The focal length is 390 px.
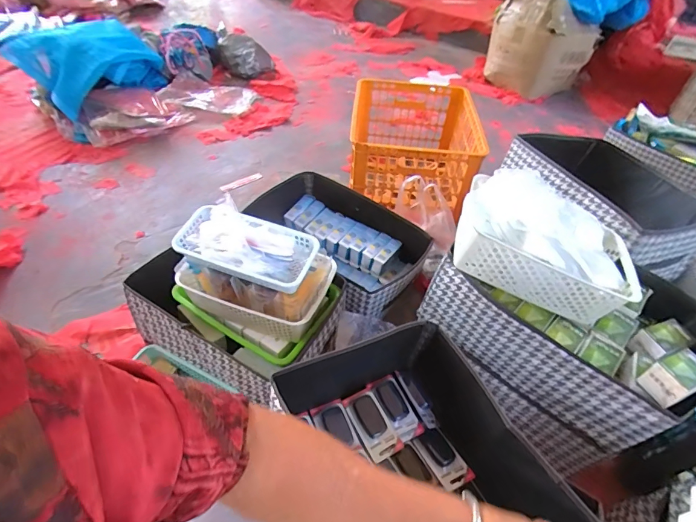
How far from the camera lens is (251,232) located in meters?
0.757

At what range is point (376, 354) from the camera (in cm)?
61.9

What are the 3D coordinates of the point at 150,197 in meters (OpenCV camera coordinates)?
(-0.663, -0.214, 1.326)

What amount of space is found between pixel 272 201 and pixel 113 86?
111.0cm

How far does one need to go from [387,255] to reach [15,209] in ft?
3.803

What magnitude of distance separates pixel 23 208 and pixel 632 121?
7.095ft

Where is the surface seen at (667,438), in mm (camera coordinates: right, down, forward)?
(610, 339, 754)

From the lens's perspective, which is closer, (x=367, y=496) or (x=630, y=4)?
(x=367, y=496)

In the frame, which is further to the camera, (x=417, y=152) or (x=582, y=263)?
(x=417, y=152)

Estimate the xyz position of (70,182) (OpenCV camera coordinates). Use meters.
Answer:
(-0.939, -0.265, 1.334)

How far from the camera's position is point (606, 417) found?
0.619m

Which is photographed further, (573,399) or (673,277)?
(673,277)

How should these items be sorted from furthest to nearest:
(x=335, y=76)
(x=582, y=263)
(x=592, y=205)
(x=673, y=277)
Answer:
(x=335, y=76) → (x=673, y=277) → (x=592, y=205) → (x=582, y=263)

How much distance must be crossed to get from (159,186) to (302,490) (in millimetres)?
1273

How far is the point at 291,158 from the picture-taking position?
1579 millimetres

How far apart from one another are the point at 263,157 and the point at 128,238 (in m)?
0.593

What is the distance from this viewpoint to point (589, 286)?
2.017ft

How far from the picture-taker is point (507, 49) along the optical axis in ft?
6.667

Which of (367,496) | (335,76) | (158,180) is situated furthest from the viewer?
(335,76)

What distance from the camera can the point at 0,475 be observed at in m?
0.138

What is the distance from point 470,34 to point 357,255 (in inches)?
80.33

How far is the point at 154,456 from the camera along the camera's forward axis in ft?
0.739

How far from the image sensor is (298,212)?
1.121 m
